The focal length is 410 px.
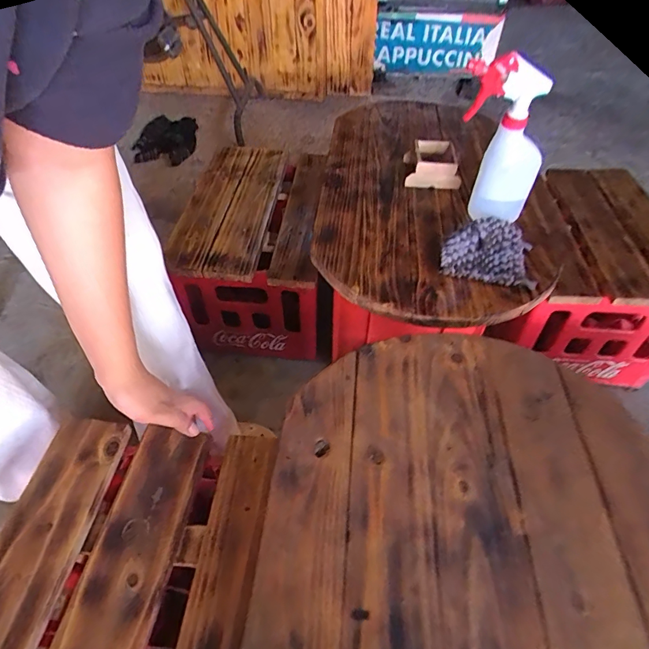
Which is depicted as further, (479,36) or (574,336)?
(479,36)

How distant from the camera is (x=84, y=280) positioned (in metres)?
0.379

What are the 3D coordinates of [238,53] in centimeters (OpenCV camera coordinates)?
(-30.8, -97.4, 149.0)

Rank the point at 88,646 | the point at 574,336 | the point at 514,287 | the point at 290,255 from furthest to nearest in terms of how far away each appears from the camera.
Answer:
the point at 574,336 > the point at 290,255 > the point at 514,287 > the point at 88,646

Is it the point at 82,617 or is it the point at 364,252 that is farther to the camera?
the point at 364,252

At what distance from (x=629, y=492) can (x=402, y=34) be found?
1565 millimetres

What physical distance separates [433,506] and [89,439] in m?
0.414

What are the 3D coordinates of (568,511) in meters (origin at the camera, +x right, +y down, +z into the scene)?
(0.224, 0.172, 0.381)

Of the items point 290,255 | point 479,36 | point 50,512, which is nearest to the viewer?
point 50,512

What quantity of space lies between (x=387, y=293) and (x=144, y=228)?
12.43 inches

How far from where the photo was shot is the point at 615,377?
89.9 cm

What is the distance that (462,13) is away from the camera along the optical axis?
138.4 cm

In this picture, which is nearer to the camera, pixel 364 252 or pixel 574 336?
pixel 364 252

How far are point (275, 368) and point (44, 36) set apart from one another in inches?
29.81

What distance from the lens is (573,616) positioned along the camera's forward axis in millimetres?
329

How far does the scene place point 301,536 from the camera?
0.377 meters

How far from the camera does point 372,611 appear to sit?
1.097ft

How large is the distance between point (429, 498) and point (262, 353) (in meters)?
0.585

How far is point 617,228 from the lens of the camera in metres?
0.776

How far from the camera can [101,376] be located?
422 millimetres

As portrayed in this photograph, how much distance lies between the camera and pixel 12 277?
43.82 inches

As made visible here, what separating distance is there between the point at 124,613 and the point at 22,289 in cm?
88.2

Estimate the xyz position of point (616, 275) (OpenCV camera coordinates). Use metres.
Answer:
(0.526, -0.088, 0.746)
